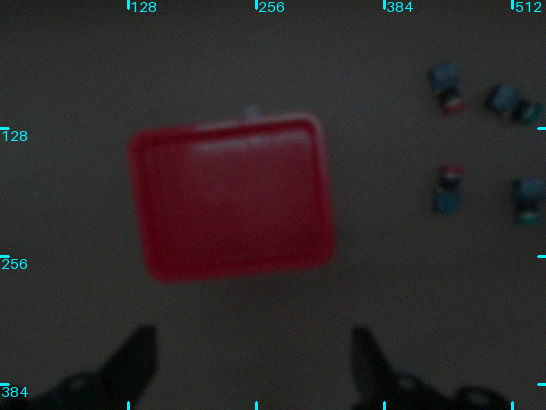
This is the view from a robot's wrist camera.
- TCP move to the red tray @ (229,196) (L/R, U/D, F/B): left by 7.1 cm / up by 4.7 cm / forward by 42.7 cm
